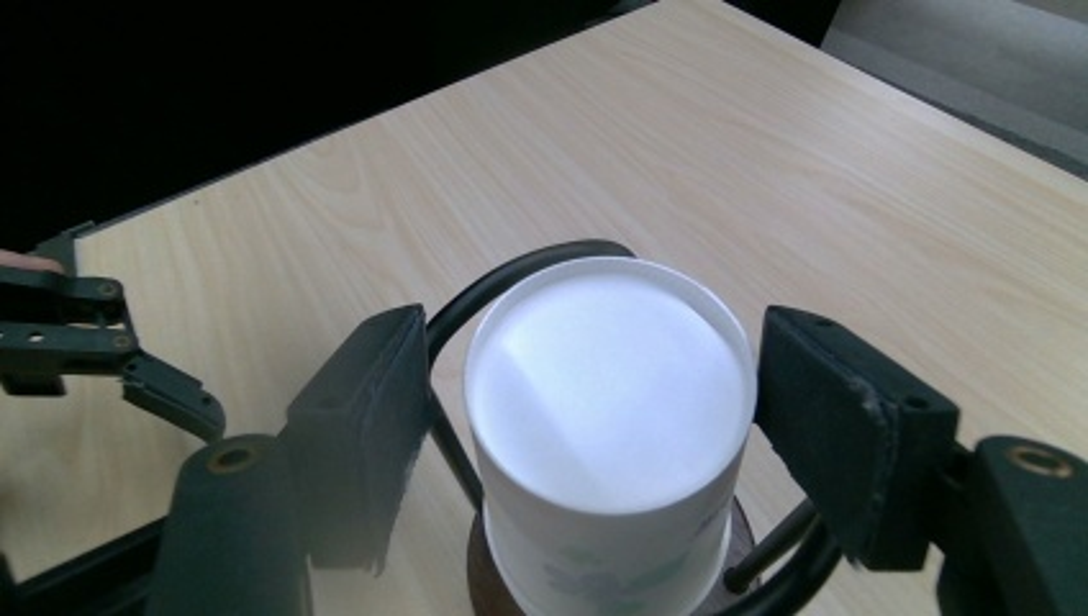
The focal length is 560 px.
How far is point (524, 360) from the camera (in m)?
0.089
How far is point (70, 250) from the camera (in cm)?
34.8
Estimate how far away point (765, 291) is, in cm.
28.3
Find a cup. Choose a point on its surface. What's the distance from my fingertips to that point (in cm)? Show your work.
Where the fingertips would meet: pixel (586, 350), depth ≈ 11.2 cm
Cup: pixel (609, 370), depth ≈ 8.8 cm
Forward = object depth - fingertip depth = 8.8 - 11.2 = -2.4 cm
Right of the fingertips ≈ 0.2 cm
Down from the fingertips ≈ 0.1 cm
Total distance = sqrt(forward^2 + right^2 + down^2) = sqrt((-2.4)^2 + 0.2^2 + 0.1^2) = 2.4 cm
